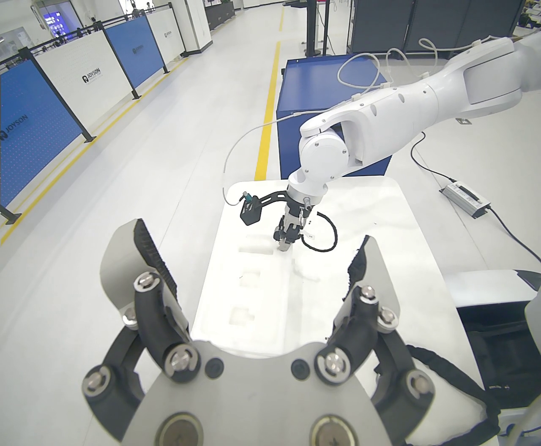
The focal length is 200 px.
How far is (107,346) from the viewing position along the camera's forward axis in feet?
3.374

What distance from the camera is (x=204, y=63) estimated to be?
173.63 inches

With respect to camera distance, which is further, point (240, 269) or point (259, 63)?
point (259, 63)

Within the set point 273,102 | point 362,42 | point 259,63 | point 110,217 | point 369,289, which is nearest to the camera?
point 369,289

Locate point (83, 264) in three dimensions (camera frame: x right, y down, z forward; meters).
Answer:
(-1.264, 0.270, 1.401)

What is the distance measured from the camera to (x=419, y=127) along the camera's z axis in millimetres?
294

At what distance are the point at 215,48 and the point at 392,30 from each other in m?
4.382

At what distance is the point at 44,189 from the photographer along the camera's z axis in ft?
7.056

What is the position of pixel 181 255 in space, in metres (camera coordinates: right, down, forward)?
(-0.507, 0.189, 1.334)

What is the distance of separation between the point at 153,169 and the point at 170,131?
0.775m

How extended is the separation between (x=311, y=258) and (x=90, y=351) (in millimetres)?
1293

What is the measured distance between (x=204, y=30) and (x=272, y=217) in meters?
6.731

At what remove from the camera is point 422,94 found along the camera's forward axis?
273 mm

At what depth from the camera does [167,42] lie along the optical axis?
424.6cm

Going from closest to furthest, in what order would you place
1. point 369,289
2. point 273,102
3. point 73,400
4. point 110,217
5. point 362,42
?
point 369,289, point 73,400, point 110,217, point 273,102, point 362,42

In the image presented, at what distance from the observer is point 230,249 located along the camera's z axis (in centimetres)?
56.4

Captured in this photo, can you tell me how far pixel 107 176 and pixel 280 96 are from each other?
7.047 ft

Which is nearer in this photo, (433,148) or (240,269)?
(240,269)

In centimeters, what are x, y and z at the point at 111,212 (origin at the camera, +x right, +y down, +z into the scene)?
(-127.0, -12.6, 170.9)

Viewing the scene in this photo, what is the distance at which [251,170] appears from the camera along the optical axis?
1.786 m

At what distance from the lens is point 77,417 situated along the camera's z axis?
82.9 cm

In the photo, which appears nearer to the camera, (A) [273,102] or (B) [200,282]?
(B) [200,282]

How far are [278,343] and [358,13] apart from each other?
435.5 cm
